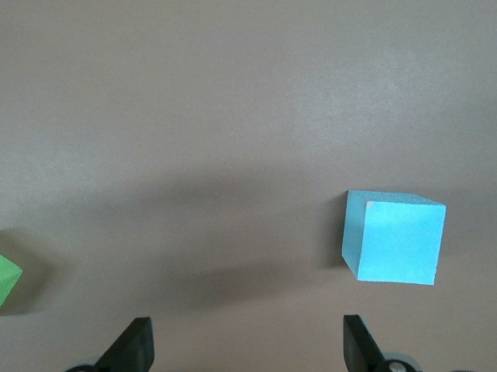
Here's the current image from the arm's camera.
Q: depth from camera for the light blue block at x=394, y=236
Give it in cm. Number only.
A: 23.6
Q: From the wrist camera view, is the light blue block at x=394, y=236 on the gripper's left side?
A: no
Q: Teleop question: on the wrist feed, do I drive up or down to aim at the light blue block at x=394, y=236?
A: up
